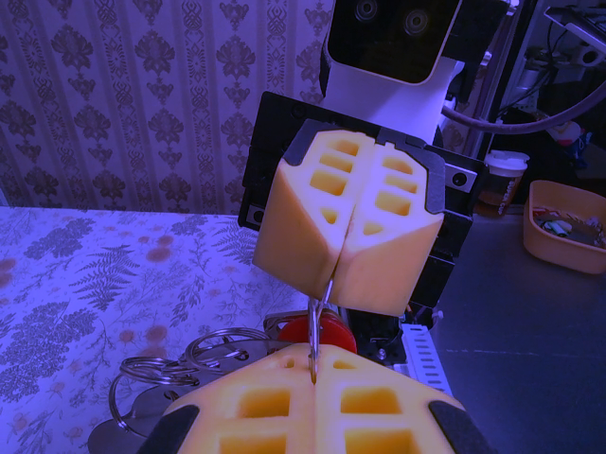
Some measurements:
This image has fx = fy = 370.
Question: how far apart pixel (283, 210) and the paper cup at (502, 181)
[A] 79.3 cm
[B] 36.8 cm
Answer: A

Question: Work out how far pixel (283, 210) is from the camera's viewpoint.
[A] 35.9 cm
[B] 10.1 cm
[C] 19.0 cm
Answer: B

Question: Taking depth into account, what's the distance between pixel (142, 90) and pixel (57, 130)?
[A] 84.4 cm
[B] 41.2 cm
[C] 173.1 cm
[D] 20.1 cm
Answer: D

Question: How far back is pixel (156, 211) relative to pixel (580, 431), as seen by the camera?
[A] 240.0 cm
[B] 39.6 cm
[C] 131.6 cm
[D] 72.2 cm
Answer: B

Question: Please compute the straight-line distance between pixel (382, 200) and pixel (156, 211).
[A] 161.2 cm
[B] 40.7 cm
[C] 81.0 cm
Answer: C

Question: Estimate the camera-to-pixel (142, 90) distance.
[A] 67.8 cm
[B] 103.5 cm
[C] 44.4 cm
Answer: A

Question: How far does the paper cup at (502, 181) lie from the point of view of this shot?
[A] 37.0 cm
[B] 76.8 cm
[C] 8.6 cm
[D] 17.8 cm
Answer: B

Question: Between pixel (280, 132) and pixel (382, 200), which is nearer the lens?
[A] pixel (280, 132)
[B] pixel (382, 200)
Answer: B

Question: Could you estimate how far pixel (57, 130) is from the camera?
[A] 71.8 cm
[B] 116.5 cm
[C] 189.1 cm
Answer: A

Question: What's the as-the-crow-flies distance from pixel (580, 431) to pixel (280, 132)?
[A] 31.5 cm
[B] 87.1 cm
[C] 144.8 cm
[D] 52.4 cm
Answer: D

